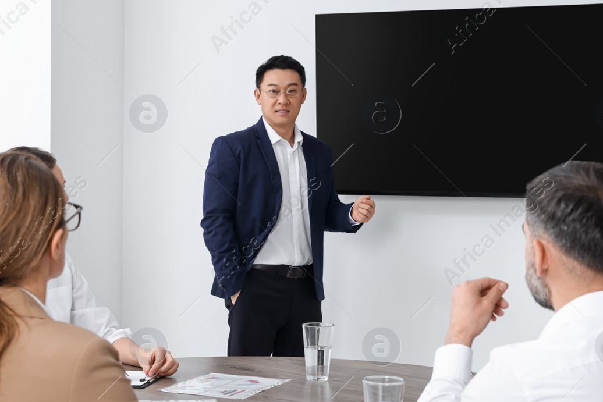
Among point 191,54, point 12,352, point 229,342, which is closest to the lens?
point 12,352

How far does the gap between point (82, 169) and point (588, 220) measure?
10.4ft

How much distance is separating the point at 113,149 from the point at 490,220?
2.08 m

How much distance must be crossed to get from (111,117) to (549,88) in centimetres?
229

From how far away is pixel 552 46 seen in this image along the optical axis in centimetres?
371

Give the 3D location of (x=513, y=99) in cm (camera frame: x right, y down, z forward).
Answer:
(100, -48, 376)

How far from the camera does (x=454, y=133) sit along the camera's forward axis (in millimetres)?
3827

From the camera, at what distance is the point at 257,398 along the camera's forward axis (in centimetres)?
193

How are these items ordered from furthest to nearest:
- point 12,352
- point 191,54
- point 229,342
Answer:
point 191,54 → point 229,342 → point 12,352

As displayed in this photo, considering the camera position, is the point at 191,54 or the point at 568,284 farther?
the point at 191,54

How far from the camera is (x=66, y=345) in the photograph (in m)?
1.15

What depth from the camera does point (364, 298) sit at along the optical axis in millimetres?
4066

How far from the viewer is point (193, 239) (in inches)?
170

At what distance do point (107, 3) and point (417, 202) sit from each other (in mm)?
1981

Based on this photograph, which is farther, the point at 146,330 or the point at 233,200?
the point at 146,330

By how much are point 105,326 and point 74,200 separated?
1756mm

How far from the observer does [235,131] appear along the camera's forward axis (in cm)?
406

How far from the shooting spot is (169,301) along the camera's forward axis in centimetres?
437

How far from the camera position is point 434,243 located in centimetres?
397

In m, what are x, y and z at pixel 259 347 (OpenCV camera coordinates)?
(-0.19, 0.66, 3.48)

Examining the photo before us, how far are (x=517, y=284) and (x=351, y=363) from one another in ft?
5.76

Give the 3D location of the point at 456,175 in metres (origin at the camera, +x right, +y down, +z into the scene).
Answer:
(0.75, -0.12, 3.83)
